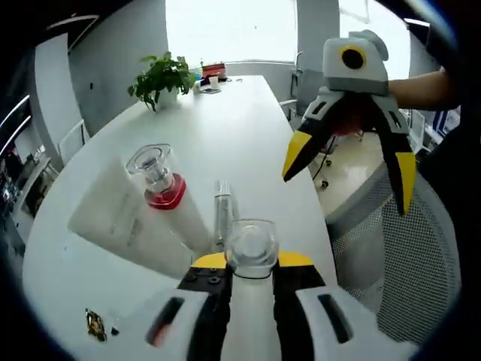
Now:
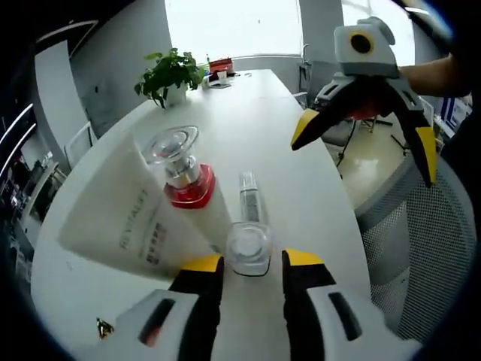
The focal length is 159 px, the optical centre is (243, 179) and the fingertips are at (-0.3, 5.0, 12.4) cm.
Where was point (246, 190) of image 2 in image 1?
[221, 195]
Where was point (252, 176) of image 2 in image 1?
[227, 183]
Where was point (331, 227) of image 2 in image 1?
[299, 234]
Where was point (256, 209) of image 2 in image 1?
[227, 213]
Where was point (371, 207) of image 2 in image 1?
[341, 216]
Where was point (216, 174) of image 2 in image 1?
[186, 182]
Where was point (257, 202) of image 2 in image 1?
[228, 207]
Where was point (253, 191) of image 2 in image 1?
[227, 196]
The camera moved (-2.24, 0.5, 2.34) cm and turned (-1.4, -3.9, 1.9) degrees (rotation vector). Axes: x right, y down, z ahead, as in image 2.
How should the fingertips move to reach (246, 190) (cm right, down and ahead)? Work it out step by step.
Same point in image 1: (221, 195)
Lens distortion: small
Corrected for the turn = (221, 195) rotated by (1.4, 3.9, -1.9) degrees = (232, 192)
Shift in x = 232 − 246 = -14 px
Pixels from centre = 232 − 243 = -11 px
Depth = (focal length × move right − pixels from centre × move ahead) ÷ shift = (159 × (-2.24) − (-11) × 2.34) ÷ (-14) = (-356.16 − (-25.74)) ÷ (-14) = -330.42 ÷ (-14) = 23.6 cm
Right of the camera = (x − centre x) × depth ÷ focal length = (246 − 243) × 23.6 ÷ 159 = 0.4 cm
Down from the camera = (y − centre y) × depth ÷ focal length = (190 − 179) × 23.6 ÷ 159 = 1.6 cm
From the fingertips = (right, down, depth) − fingertips = (0.4, 1.6, 23.6) − (-0.3, 5.0, 12.4) = (0.7, -3.4, 11.2) cm
Between the fingers? no
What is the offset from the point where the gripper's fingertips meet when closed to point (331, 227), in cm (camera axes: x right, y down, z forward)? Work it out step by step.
Same point in image 1: (299, 234)
Lens distortion: too large to triangulate
Depth ≈ 20.4 cm
Right of the camera ≈ 13.2 cm
Down from the camera ≈ 7.2 cm
From the fingertips = (right, down, depth) − fingertips = (13.2, 7.2, 20.4) − (-0.3, 5.0, 12.4) = (13.5, 2.2, 8.0) cm
Between the fingers? no
